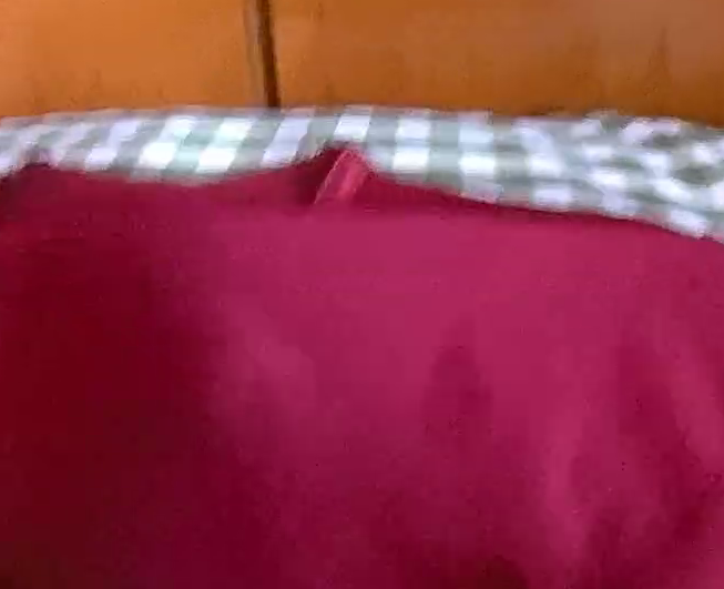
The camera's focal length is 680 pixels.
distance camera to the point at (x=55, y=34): 40.2 cm
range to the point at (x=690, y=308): 18.0 cm
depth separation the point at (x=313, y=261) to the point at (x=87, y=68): 22.8 cm
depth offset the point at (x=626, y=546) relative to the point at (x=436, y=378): -3.1 cm
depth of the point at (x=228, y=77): 42.0 cm
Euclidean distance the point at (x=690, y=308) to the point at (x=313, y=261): 10.7 cm
